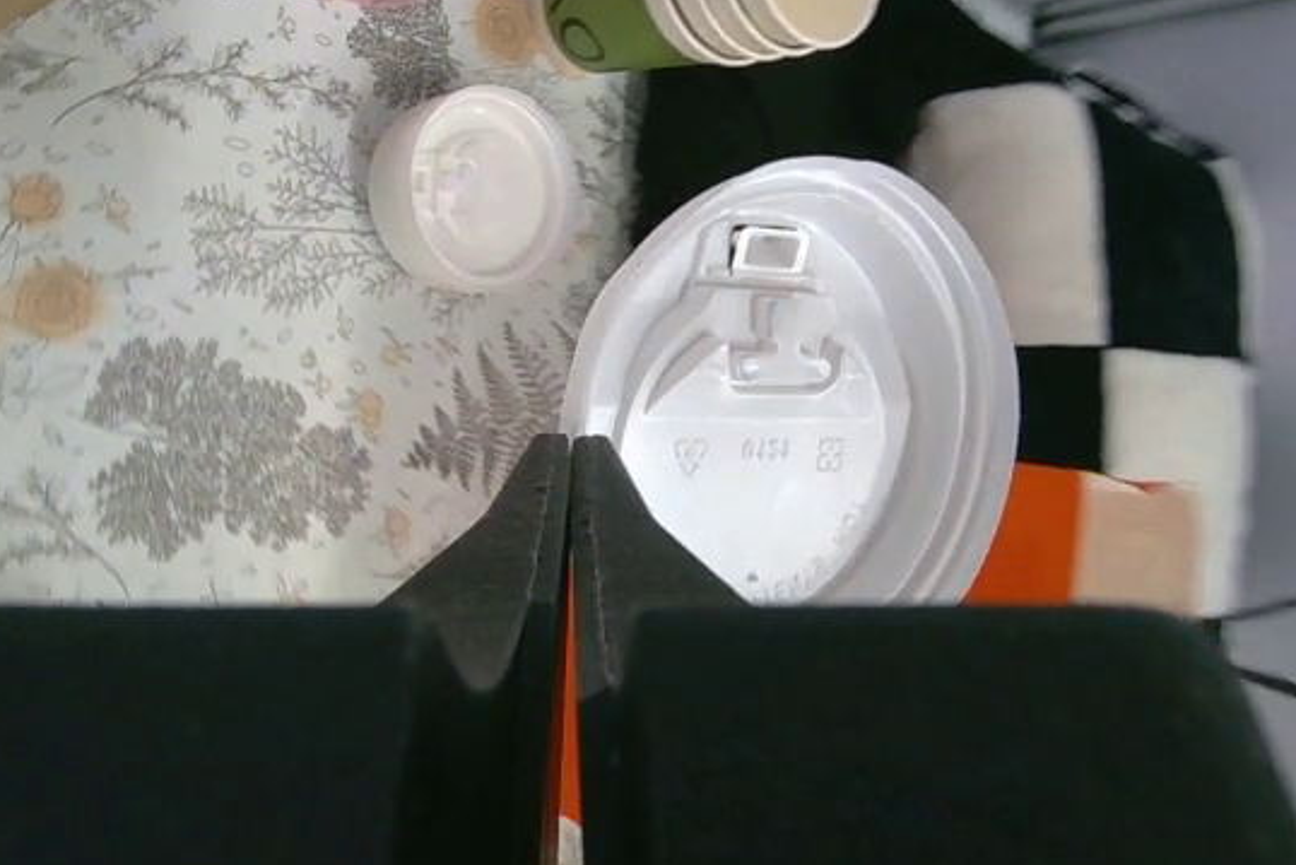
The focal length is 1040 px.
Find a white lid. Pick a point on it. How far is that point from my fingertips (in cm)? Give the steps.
Where the fingertips would meet: pixel (575, 440), depth ~ 14.9 cm
White lid: pixel (475, 177), depth ~ 46.6 cm
Forward = object depth - fingertip depth = 46.6 - 14.9 = 31.7 cm
Right of the fingertips ~ -4.9 cm
Down from the fingertips ~ -7.8 cm
Total distance = sqrt(forward**2 + right**2 + down**2) = sqrt(31.7**2 + (-4.9)**2 + (-7.8)**2) = 33.0 cm
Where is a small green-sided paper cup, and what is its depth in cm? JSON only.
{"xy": [610, 39], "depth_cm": 49.8}
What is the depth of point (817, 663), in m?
0.034
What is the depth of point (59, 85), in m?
0.395
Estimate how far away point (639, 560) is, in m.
0.094
